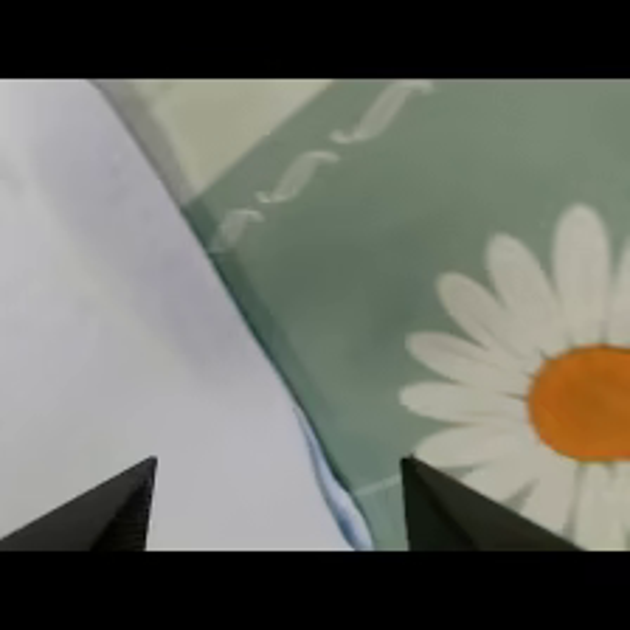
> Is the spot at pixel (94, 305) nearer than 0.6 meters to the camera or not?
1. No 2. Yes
2
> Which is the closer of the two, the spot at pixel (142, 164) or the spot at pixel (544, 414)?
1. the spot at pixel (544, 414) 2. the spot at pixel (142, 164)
1
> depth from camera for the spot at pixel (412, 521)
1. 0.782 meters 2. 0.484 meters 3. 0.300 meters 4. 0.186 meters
4
